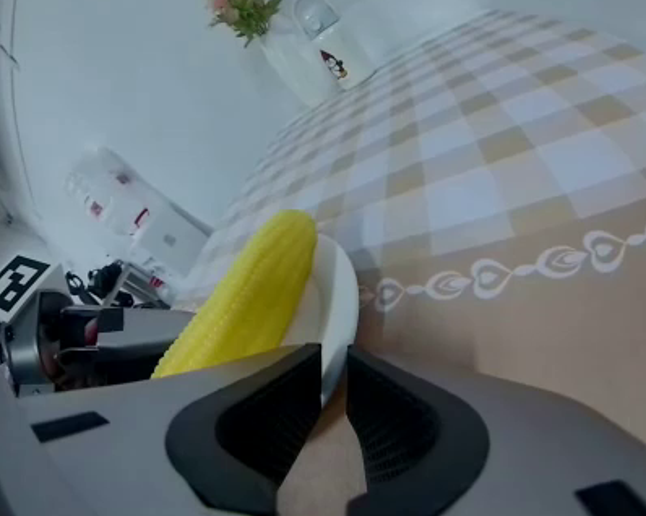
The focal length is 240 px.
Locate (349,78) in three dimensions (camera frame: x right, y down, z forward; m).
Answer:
(0.053, -0.378, 0.428)

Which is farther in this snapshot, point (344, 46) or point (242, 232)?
point (344, 46)

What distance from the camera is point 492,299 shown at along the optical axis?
83 mm

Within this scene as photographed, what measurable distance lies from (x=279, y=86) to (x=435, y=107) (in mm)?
552

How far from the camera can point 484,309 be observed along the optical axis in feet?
0.275

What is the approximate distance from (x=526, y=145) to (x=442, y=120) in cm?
9.3

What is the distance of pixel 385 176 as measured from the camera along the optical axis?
0.185 metres

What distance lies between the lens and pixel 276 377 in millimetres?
83

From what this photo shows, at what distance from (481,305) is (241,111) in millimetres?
815

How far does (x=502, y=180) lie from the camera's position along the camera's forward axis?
4.18 inches

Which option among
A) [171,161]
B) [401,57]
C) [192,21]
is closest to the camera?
[401,57]

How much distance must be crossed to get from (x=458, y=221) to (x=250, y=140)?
31.71 inches

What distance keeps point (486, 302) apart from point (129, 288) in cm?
314.7

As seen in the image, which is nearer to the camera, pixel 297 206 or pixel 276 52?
pixel 297 206

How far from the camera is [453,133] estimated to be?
0.158 metres

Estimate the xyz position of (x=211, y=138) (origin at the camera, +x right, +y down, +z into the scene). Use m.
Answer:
(-0.411, -0.420, 0.776)

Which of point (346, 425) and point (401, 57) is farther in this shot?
point (401, 57)

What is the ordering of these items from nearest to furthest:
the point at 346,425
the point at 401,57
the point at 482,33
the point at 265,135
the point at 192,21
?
the point at 346,425, the point at 482,33, the point at 401,57, the point at 192,21, the point at 265,135

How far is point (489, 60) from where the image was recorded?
0.182 metres

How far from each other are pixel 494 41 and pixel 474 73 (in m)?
0.106

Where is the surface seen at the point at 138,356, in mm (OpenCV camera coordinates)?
(-124, 69, 141)

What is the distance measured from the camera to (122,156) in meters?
0.949

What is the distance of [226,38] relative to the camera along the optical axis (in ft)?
1.528
